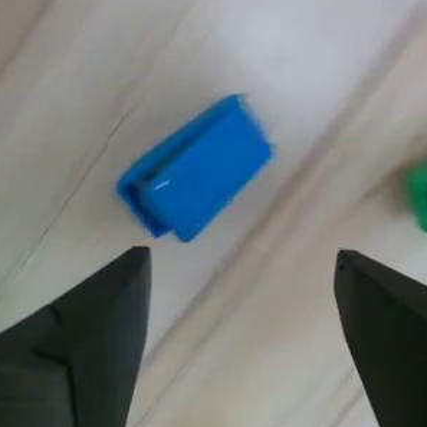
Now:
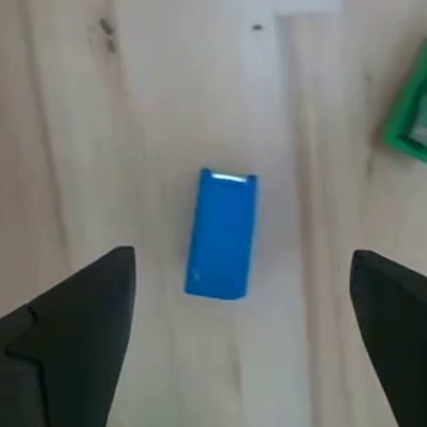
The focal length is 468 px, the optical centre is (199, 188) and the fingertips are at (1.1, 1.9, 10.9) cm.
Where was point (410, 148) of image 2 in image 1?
[424, 204]
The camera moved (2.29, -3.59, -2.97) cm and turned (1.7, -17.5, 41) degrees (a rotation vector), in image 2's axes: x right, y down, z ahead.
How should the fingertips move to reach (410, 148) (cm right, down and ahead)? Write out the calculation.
Same point in image 1: (424, 204)
Lens distortion: small
Without the rotation = (424, 204) rotated by (-1.7, 17.5, -41) degrees = (569, -19)
Disparity in y = -19 - 148 = -167 px
Pixels from centre = -19 - 188 = -207 px
Depth = (focal length * move down - pixels from centre * move ahead) / disparity = (468 * (-3.59) - (-207) * (-2.97)) / (-167) = (-1680.12 - 614.79) / (-167) = -2294.91 / (-167) = 13.7 cm
Right of the camera = (x - centre x) * depth / focal length = (410 - 199) * 13.7 / 468 = 6.2 cm
Down from the camera = (y - centre y) * depth / focal length = (148 - 188) * 13.7 / 468 = -1.2 cm
Offset = (right, down, depth) - fingertips = (6.2, -1.2, 13.7) - (1.1, 1.9, 10.9) = (5.1, -3.1, 2.8) cm
Would closing now pinch that exact spot? no
